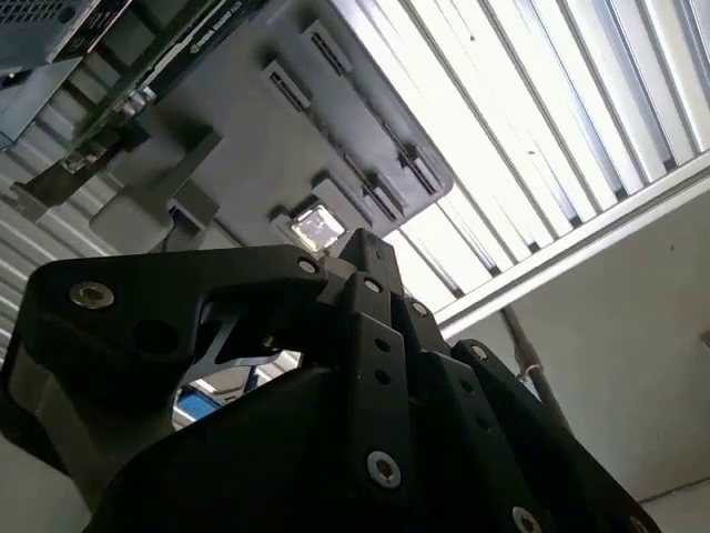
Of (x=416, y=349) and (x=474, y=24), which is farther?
(x=474, y=24)

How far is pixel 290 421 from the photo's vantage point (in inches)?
2.84

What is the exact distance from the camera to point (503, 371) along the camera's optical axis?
0.363ft

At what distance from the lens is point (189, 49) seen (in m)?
0.23

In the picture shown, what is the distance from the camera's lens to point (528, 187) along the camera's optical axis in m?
0.35

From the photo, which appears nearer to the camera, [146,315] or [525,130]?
[146,315]

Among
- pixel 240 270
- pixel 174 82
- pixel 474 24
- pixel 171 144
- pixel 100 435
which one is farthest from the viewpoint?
pixel 171 144

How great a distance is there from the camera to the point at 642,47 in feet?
0.97

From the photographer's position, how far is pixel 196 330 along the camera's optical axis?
0.08 m

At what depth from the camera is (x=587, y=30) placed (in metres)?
0.29

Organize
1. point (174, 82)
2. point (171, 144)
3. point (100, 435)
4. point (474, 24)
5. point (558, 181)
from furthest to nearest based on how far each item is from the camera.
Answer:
point (558, 181), point (171, 144), point (474, 24), point (174, 82), point (100, 435)

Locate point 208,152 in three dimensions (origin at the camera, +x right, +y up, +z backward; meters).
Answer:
(-0.098, 0.076, -0.294)

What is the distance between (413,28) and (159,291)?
27.7 cm

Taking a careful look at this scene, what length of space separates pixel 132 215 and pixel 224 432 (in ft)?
0.57

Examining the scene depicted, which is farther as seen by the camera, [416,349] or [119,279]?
[416,349]

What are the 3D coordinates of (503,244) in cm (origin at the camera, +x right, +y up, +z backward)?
(13.1, 1.9, -38.7)

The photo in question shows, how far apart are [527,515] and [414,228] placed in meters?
0.32

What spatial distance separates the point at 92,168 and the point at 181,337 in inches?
9.88

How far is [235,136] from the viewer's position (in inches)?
12.68

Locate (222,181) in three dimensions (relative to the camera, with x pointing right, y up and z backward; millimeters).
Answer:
(-103, 66, -342)

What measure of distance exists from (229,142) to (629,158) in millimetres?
310

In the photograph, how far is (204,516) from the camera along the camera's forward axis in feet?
0.17

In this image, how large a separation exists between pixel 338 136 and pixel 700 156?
282mm
